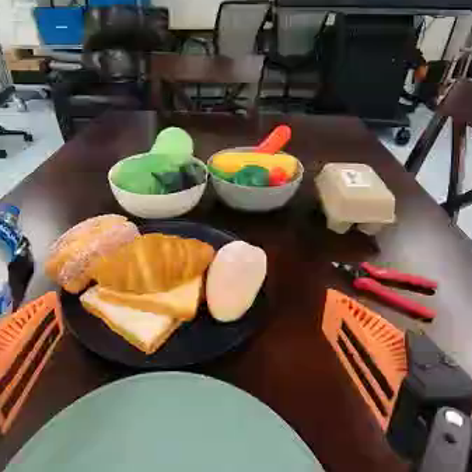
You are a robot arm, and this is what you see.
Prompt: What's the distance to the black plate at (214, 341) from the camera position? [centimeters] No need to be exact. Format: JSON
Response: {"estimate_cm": 35}

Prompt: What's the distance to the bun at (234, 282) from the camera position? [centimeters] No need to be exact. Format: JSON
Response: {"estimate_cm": 37}

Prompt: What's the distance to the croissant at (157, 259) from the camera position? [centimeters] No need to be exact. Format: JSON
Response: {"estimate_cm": 35}

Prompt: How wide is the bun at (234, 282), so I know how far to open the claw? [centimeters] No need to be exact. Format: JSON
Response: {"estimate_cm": 6}

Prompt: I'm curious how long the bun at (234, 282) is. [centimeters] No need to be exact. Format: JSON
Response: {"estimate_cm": 10}

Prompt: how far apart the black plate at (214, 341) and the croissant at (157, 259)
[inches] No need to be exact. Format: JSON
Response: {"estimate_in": 4}

